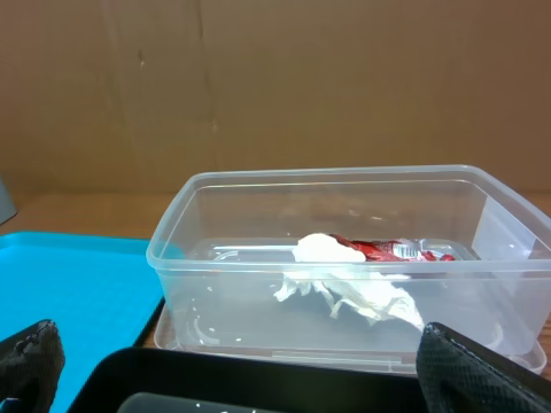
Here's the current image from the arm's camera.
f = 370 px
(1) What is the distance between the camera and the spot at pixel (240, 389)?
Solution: Approximately 27.3 cm
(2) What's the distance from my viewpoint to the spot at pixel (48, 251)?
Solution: Approximately 47.9 cm
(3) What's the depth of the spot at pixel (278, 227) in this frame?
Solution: Approximately 46.0 cm
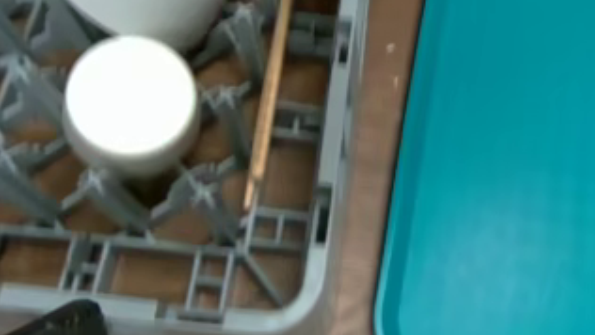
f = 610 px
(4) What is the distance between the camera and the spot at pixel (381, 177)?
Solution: Approximately 40.0 cm
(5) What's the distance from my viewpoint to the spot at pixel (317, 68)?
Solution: Approximately 42.7 cm
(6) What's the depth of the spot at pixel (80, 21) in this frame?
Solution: Approximately 37.4 cm
